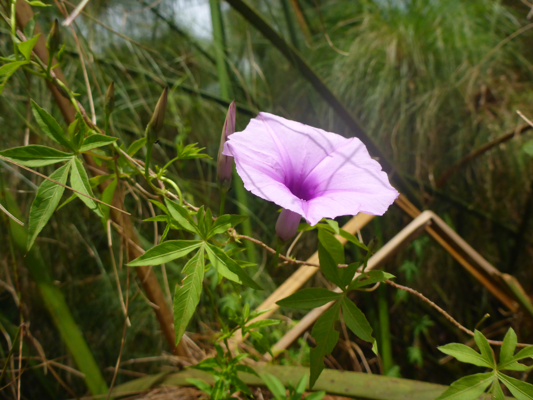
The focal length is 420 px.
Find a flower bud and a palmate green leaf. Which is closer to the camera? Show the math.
Flower bud: pixel (222, 158), depth: about 18.8 cm
Palmate green leaf: pixel (188, 292), depth: about 16.0 cm
Depths: 16.0 < 18.8
Closer: palmate green leaf
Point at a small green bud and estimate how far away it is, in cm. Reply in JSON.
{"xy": [157, 118], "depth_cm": 18.4}
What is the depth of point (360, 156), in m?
0.191
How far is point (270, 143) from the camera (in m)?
0.188
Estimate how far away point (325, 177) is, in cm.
19.5
